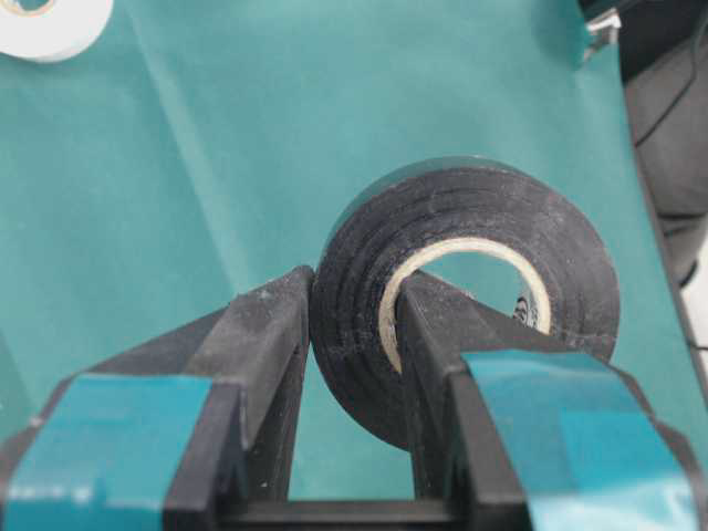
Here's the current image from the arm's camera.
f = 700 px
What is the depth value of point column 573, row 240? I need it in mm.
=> It's 134 mm away.
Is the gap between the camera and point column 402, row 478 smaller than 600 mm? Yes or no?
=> yes
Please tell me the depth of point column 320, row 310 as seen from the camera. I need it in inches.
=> Approximately 5.6 in.
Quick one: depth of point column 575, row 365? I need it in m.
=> Around 0.094 m.
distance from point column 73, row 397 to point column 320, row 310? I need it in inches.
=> About 2.6 in apart.
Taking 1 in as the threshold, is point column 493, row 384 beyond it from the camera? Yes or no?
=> yes
